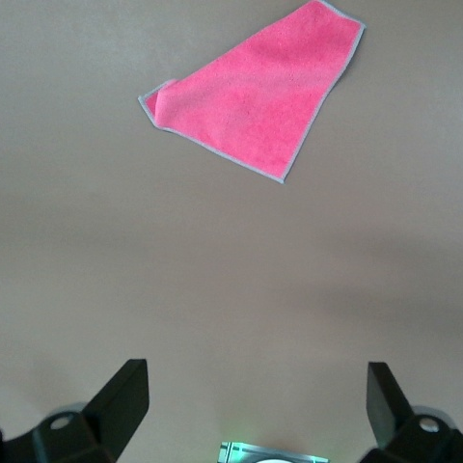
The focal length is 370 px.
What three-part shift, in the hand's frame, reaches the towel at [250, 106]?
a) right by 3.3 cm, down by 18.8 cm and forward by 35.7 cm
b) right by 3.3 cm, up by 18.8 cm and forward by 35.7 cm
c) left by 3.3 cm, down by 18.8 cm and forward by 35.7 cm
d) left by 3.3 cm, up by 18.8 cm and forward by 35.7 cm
d
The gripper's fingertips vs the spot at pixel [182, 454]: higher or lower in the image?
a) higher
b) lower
a
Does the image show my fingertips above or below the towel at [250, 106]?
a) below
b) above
a
